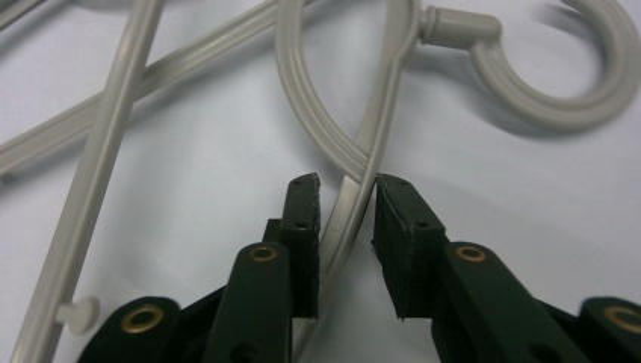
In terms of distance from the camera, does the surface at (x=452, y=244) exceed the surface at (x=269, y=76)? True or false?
False

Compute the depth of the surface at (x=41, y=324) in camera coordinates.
8.8cm

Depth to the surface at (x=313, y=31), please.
14.4cm

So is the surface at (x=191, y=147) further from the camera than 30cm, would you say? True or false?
False

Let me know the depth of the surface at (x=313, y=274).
7.4cm

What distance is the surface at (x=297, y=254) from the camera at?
7.2cm

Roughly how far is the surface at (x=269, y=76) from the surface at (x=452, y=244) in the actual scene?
10.3cm

